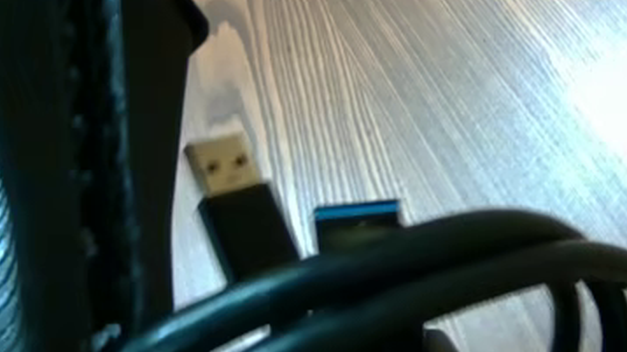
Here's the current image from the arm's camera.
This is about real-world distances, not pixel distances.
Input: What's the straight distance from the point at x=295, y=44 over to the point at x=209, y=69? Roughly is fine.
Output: Straight line: 11 centimeters.
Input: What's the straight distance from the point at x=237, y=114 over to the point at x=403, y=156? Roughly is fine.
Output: Straight line: 18 centimeters.
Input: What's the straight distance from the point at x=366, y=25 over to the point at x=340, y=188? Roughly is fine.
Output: Straight line: 15 centimeters.
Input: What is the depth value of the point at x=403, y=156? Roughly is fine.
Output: It's roughly 39 centimeters from the lens.
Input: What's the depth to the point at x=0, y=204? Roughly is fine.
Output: About 5 centimeters from the camera.
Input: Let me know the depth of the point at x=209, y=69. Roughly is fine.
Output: Around 57 centimeters.
